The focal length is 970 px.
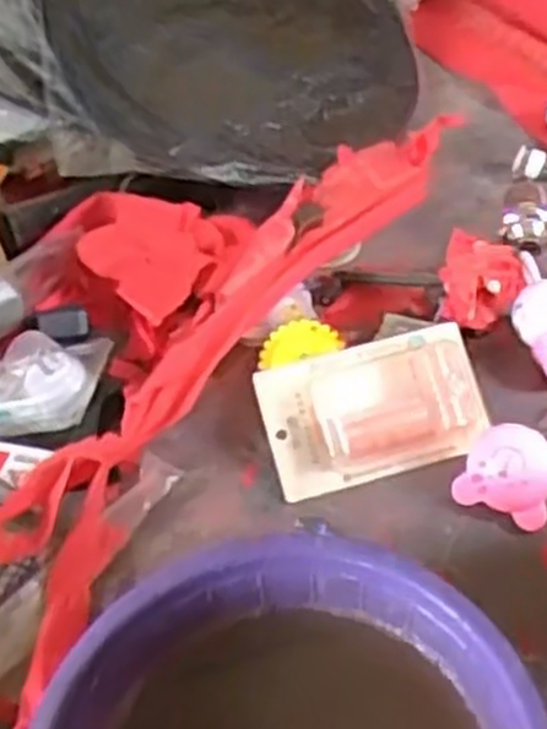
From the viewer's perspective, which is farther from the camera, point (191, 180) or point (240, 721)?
point (191, 180)

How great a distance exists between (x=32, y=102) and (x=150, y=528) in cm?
47.9

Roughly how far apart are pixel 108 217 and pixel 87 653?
1.437ft

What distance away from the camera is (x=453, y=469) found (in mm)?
782

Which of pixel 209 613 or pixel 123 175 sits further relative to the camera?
pixel 123 175

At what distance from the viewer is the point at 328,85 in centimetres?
105.1

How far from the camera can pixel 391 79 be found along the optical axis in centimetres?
110.2

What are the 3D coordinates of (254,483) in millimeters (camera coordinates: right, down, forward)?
(-15, 95, 784)

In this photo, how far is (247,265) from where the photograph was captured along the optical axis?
0.866 meters

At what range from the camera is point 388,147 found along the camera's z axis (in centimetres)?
96.6

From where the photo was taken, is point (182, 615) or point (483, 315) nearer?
point (182, 615)

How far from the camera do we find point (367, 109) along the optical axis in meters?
1.081

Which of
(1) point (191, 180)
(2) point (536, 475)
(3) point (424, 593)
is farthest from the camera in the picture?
(1) point (191, 180)

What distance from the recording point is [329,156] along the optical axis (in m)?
1.007

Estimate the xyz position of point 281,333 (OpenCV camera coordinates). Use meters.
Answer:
(0.007, -0.027, 0.829)

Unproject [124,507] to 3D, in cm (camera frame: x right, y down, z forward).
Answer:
(-11.9, 11.4, 78.7)

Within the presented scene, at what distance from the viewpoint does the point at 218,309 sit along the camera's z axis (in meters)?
0.870

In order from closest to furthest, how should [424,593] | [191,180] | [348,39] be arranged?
[424,593]
[191,180]
[348,39]

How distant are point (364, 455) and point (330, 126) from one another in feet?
1.418

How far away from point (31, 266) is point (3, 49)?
0.273m

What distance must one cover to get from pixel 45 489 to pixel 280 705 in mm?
241

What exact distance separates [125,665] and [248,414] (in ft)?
0.897

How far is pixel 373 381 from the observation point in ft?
2.580
